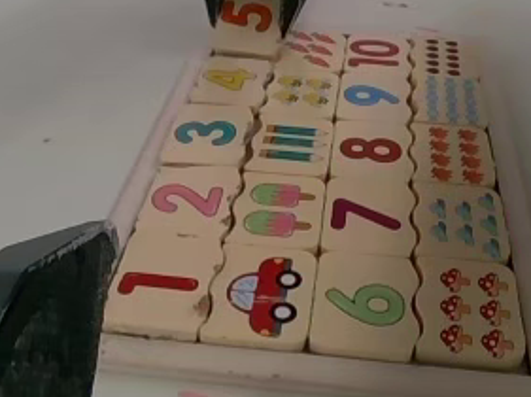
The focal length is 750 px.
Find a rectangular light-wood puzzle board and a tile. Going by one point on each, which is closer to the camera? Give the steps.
Rectangular light-wood puzzle board: pixel (322, 214), depth ≈ 23.2 cm
Tile: pixel (363, 318), depth ≈ 19.7 cm
Comparison: 19.7 < 23.2
Closer: tile
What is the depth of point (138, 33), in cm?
33.6
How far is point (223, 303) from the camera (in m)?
0.200
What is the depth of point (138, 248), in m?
0.216
